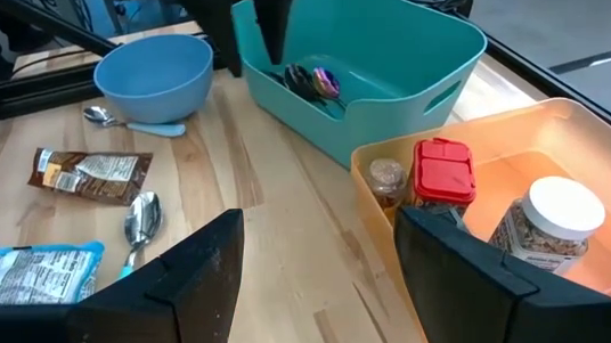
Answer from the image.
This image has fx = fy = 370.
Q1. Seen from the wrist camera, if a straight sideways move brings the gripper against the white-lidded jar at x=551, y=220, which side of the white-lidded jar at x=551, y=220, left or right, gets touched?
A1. left

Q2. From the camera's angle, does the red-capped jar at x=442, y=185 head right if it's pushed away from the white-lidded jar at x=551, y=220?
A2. no

